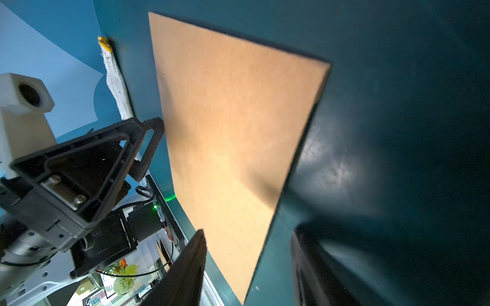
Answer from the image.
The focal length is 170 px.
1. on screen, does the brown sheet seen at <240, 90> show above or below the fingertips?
above
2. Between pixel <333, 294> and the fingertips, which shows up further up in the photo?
the fingertips
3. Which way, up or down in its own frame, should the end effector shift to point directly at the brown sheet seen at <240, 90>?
up
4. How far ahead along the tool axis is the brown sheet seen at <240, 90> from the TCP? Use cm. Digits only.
3.4
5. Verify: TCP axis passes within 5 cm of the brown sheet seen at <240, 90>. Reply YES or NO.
NO
